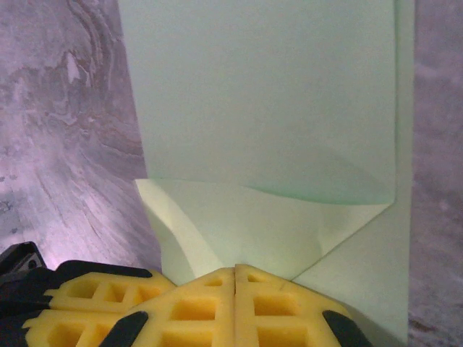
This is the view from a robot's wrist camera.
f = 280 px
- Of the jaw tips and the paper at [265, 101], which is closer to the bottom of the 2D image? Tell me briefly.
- The jaw tips are closer to the bottom edge than the paper at [265, 101].
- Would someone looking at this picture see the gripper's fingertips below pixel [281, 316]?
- No.
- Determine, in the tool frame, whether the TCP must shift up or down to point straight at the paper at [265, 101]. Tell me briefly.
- Move up.
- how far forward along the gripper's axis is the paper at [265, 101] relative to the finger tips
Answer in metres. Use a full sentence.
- The axial distance from the jaws to the paper at [265, 101] is 0.006 metres.
